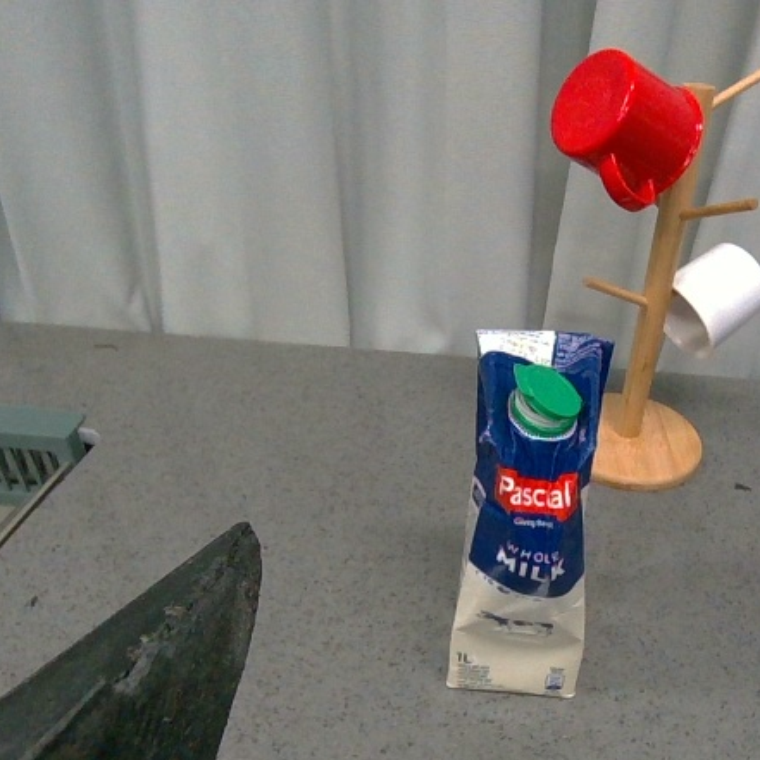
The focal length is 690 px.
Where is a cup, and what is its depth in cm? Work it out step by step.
Pixel: (722, 288)
Opposite edges: (684, 267), (738, 328)
Span in the image = sqrt((738 - 684)^2 + (328 - 267)^2) = 81 px
Physical span: about 6.3 cm
Depth = focal length * physical span / span in the image = 690 * 6.3 / 81 = 53.7 cm
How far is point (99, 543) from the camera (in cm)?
47.6
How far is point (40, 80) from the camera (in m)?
0.605
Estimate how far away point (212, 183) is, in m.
0.647
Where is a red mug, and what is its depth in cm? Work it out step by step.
Pixel: (635, 128)
Opposite edges: (572, 71), (680, 173)
Span in the image = sqrt((680 - 572)^2 + (173 - 71)^2) = 149 px
Physical span: about 9.2 cm
Depth = focal length * physical span / span in the image = 690 * 9.2 / 149 = 42.6 cm
